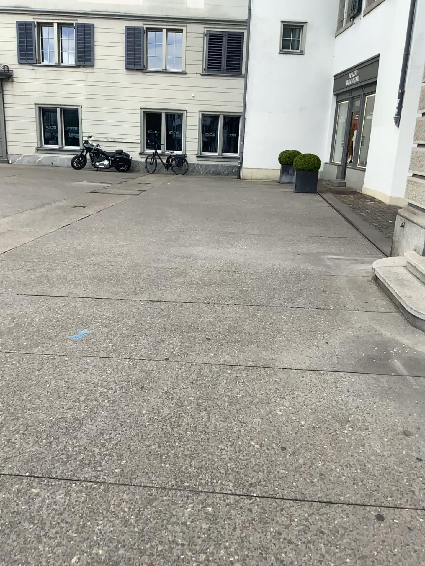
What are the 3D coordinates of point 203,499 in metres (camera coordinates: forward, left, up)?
(1.87, 0.03, -0.89)

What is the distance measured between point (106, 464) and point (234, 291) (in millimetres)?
2509

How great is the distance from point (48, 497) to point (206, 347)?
1.56m

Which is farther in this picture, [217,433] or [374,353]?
[374,353]

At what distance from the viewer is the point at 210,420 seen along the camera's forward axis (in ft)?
7.85

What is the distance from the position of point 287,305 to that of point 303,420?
1.71 m

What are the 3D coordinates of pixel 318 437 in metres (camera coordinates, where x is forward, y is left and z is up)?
(2.27, -0.52, -0.78)

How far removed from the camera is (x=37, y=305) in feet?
12.8

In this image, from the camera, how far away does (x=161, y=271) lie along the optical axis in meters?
4.95

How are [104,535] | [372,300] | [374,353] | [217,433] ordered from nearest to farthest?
[104,535], [217,433], [374,353], [372,300]

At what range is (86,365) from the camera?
293cm

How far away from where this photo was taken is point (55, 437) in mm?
2215

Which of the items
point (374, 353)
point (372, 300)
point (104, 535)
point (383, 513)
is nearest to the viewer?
point (104, 535)

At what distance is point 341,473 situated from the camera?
2031 millimetres

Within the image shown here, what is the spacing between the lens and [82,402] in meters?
2.51

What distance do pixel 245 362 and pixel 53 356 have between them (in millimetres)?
1241

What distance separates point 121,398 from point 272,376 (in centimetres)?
91

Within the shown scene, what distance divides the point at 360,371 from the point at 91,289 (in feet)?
8.29

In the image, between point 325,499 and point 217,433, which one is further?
point 217,433

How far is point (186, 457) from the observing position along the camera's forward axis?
211cm

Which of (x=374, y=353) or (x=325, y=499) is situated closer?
(x=325, y=499)

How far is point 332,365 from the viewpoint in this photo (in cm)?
302

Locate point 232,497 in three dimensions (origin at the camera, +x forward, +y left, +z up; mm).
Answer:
(1882, -83, -884)
